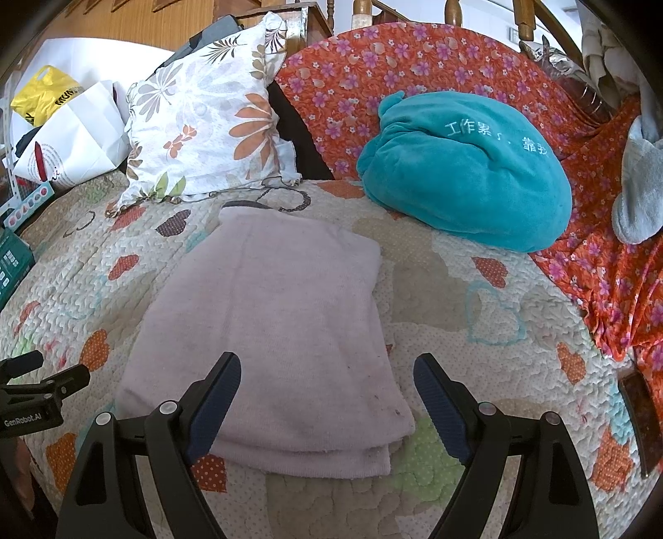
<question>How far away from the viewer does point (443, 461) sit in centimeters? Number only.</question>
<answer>13.9</answer>
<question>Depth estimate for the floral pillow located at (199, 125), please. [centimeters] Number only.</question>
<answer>37.7</answer>
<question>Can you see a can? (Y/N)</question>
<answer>N</answer>
